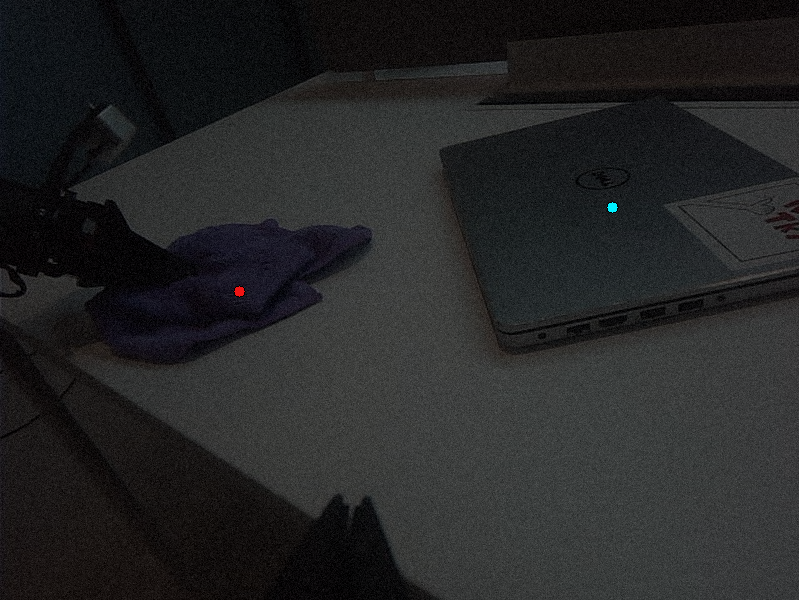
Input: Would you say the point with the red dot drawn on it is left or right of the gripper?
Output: left
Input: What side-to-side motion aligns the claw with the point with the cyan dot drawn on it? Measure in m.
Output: right: 0.149 metres
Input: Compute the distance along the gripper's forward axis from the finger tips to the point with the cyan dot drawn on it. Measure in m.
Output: 0.321 metres
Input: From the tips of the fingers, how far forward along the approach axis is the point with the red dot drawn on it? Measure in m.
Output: 0.292 metres
